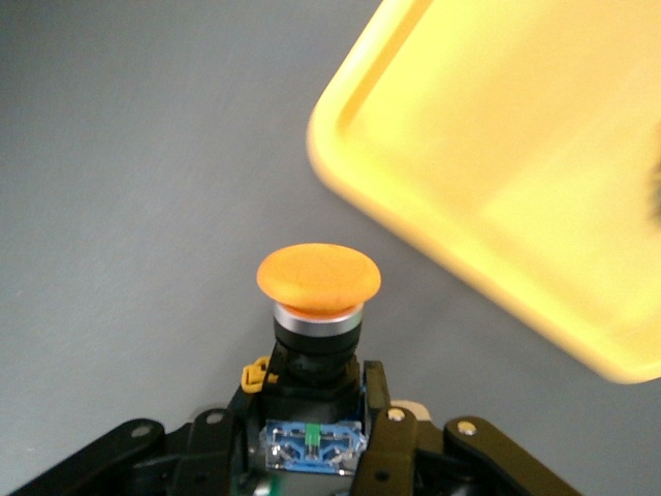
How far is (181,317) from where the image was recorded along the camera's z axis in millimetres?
316

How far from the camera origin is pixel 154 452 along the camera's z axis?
107 mm

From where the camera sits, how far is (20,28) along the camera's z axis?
24.1cm

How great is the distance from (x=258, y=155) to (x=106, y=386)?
24.3 centimetres

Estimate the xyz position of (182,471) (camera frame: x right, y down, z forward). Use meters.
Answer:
(-0.034, 0.049, 0.088)

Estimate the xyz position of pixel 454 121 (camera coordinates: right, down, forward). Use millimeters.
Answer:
(79, -84, 260)

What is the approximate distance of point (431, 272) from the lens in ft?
0.995

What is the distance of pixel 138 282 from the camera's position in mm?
304

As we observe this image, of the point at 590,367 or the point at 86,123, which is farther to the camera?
the point at 590,367

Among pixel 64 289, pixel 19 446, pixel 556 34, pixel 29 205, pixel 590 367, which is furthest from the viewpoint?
pixel 19 446

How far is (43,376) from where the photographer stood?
0.336 metres

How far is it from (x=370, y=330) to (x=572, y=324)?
149 mm

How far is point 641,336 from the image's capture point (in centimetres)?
31.7

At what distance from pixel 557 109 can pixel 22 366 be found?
17.90 inches

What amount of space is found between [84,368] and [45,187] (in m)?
0.154

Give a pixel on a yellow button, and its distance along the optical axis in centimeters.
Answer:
[317,273], 12.6 centimeters

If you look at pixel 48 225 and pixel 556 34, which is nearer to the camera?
pixel 556 34

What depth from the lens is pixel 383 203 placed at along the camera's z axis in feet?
0.819

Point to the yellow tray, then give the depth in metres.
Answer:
(517,186), 0.277 metres
